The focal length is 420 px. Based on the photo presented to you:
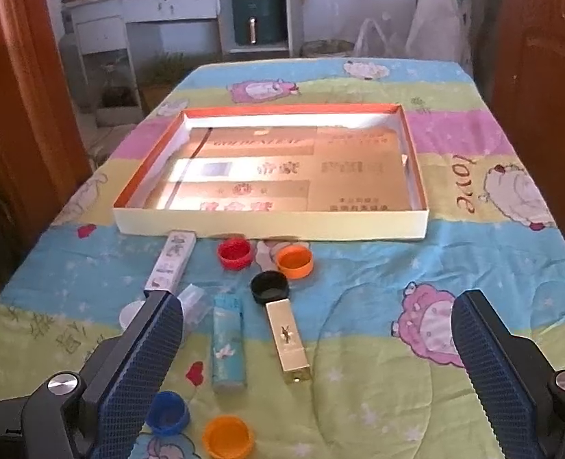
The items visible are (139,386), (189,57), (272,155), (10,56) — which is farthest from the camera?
(189,57)

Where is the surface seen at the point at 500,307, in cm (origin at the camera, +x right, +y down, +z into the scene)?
(16.8, 6.5, 29.7)

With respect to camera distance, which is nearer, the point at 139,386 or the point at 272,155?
the point at 139,386

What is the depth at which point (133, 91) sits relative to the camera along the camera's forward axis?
6.756ft

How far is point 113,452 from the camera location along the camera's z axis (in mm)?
73

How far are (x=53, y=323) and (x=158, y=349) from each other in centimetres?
28.5

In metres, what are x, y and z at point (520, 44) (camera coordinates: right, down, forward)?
(0.615, -0.472, 0.897)

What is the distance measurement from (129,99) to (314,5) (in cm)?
112.9

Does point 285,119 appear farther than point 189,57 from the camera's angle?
No

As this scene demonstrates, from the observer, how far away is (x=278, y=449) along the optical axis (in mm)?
237

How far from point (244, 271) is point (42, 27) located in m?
0.35

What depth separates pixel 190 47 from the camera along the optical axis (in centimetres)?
209.2

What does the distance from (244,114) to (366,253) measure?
0.29m

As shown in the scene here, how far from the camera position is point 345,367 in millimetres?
279

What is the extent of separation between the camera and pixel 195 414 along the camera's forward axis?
261mm

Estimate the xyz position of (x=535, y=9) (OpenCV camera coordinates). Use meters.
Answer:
(0.595, -0.509, 0.768)

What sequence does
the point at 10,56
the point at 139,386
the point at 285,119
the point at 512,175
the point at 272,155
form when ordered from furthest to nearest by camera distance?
the point at 285,119
the point at 272,155
the point at 512,175
the point at 10,56
the point at 139,386

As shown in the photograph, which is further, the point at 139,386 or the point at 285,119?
the point at 285,119

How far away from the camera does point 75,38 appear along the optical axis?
188.7 cm

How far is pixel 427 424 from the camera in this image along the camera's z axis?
23.6cm

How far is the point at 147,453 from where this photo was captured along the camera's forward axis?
9.43 inches

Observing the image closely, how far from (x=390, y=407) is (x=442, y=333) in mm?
73
